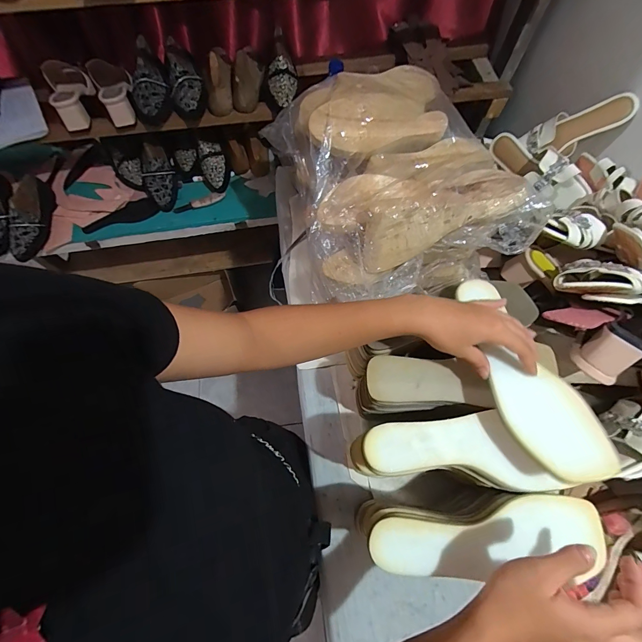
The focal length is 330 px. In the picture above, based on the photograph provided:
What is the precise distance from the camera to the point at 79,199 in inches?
38.20

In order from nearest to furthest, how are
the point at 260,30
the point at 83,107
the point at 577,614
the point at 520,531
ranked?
the point at 577,614, the point at 520,531, the point at 83,107, the point at 260,30

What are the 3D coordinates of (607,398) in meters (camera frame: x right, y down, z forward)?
(0.434, 0.116, 0.505)

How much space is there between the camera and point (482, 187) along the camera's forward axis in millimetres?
421

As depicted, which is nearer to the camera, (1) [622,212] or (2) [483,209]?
(2) [483,209]

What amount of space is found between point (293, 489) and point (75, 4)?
867 millimetres

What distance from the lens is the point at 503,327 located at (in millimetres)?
346

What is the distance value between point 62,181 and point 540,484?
137.3 centimetres

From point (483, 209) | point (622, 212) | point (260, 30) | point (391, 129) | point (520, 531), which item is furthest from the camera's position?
point (260, 30)

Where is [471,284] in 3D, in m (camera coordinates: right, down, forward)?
(0.193, -0.047, 0.430)

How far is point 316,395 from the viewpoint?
22.63 inches

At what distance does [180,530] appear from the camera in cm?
40.3

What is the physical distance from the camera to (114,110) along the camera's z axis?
76.3cm

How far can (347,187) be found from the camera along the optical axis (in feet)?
1.56

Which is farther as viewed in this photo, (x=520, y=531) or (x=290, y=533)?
(x=290, y=533)

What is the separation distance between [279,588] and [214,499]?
0.412 ft

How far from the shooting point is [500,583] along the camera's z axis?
27.5 cm

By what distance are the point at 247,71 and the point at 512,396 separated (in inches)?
34.01

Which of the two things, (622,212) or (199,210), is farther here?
(199,210)

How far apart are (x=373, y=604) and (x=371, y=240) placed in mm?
497

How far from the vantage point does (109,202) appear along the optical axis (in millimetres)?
972

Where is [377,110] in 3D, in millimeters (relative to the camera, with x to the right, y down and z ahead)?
(84, -316, 503)

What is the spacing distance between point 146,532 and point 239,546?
110 mm
